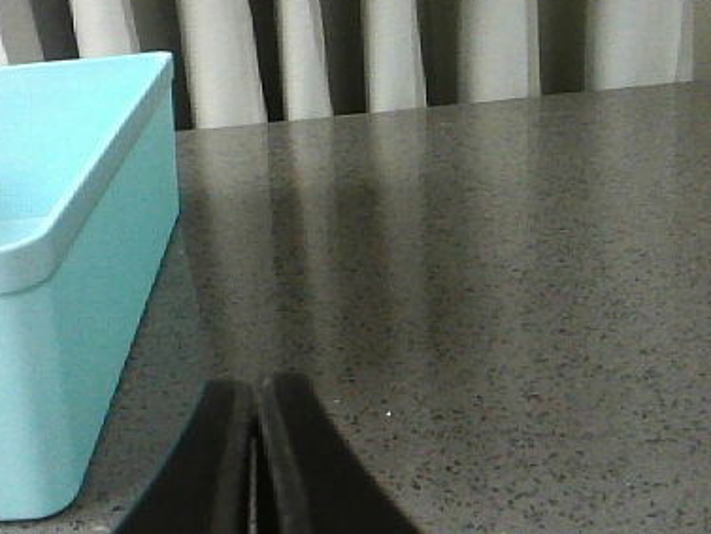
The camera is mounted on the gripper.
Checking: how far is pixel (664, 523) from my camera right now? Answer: ~12.0 inches
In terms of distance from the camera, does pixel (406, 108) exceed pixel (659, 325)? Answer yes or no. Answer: yes
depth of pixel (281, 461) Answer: ~3.6 inches
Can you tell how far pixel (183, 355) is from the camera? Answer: ~16.5 inches
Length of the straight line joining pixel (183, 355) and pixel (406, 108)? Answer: ~16.5 inches
